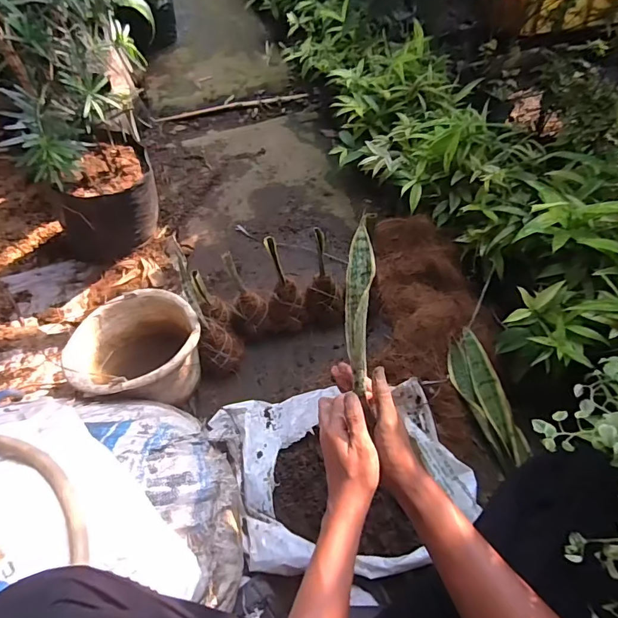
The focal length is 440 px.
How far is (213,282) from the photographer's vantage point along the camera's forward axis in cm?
105.2

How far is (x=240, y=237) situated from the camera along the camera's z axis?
1158mm

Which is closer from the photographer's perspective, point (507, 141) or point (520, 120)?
point (507, 141)

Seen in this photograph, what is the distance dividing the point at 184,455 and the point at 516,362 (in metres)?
0.59

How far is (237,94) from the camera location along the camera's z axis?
1592mm

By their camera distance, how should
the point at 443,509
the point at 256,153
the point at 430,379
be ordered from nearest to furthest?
1. the point at 443,509
2. the point at 430,379
3. the point at 256,153

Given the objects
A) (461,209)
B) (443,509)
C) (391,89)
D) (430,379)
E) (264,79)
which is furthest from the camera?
(264,79)

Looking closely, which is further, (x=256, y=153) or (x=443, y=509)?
(x=256, y=153)

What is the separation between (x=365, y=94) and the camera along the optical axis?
1153 millimetres

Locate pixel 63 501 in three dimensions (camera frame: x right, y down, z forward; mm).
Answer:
(-297, 233, 526)

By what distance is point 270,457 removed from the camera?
2.516ft

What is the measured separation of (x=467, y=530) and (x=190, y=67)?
183.2 centimetres

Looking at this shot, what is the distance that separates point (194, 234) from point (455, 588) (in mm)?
983

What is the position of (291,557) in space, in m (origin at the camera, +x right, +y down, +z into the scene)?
(-0.027, 0.373, 0.656)

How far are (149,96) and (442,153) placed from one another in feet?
3.87

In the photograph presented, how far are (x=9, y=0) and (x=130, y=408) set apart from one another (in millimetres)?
738

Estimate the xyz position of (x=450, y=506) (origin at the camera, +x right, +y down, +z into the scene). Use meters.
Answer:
(0.151, 0.211, 0.470)

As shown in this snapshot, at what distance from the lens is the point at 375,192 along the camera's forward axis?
119.2 cm

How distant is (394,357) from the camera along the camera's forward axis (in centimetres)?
82.7

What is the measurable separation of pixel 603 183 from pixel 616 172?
0.03m

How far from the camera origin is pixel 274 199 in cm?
124.4

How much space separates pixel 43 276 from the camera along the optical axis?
111.8cm

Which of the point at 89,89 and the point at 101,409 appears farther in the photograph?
the point at 89,89
